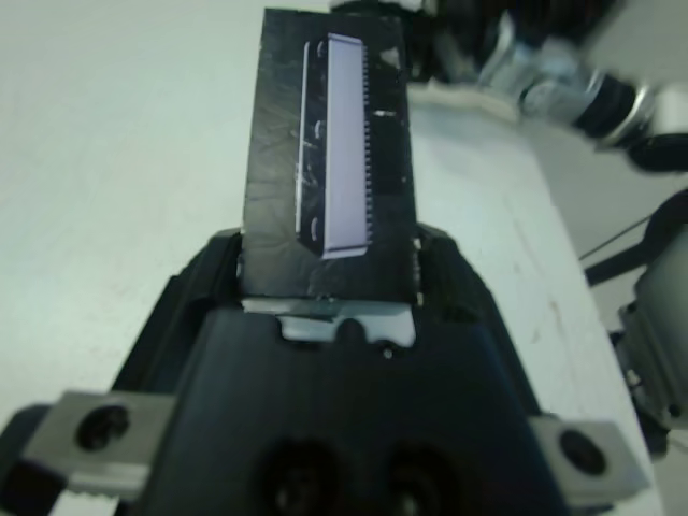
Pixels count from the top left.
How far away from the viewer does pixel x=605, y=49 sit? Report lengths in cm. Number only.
79
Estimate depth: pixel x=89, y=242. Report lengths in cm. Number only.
17
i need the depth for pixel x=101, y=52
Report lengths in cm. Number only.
26
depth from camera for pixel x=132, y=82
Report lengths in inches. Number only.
10
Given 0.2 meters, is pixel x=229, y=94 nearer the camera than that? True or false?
False
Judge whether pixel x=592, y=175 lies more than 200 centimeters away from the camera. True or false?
False
